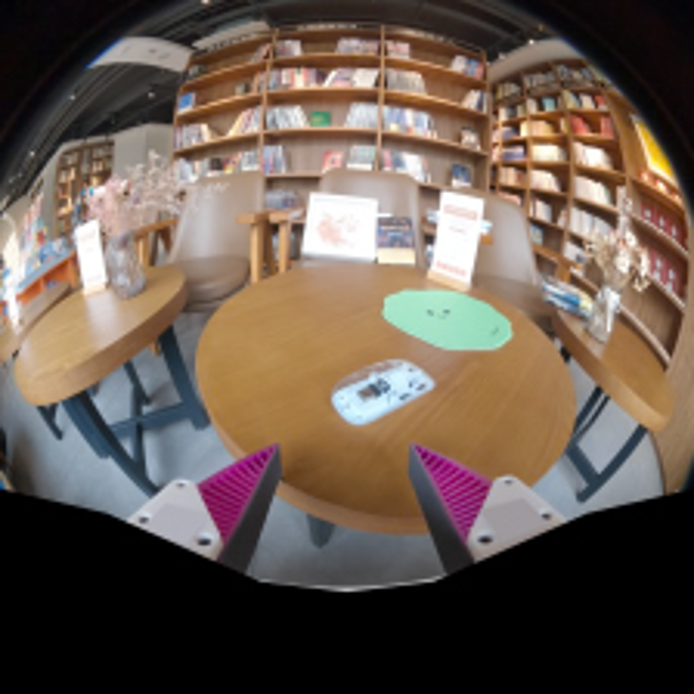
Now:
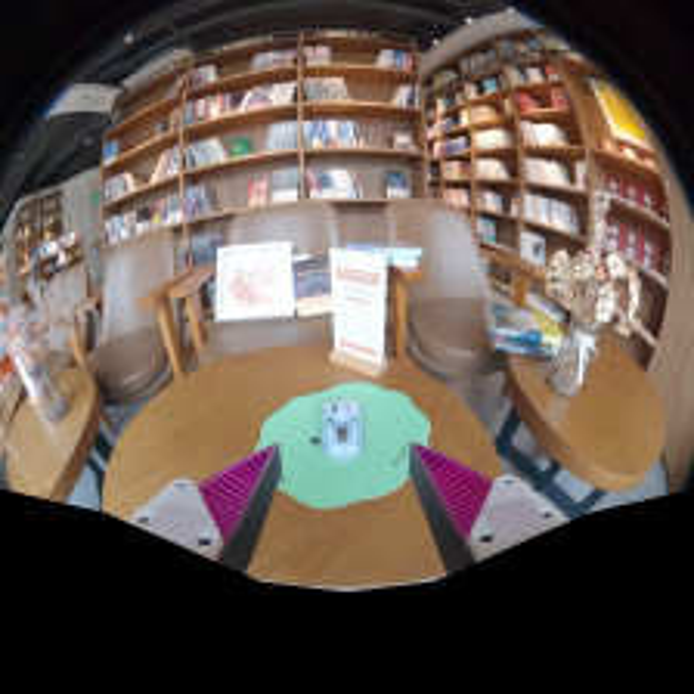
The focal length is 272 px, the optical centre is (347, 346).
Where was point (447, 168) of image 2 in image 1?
[504, 174]
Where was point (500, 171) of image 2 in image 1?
[552, 184]
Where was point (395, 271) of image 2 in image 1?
hidden
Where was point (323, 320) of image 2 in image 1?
[400, 268]
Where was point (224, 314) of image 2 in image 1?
[310, 248]
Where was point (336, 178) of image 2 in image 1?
[408, 161]
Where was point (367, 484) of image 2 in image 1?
[474, 340]
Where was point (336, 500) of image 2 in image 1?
[455, 344]
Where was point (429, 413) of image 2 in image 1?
[509, 317]
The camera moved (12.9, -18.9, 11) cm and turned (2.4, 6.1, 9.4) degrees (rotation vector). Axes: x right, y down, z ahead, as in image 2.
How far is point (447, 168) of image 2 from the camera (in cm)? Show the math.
Same point in image 1: (504, 174)
Lens distortion: too large to triangulate
Depth ≈ 288.3 cm
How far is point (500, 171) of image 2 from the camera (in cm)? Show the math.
Same point in image 1: (552, 184)
Lens distortion: too large to triangulate
Depth ≈ 192.1 cm
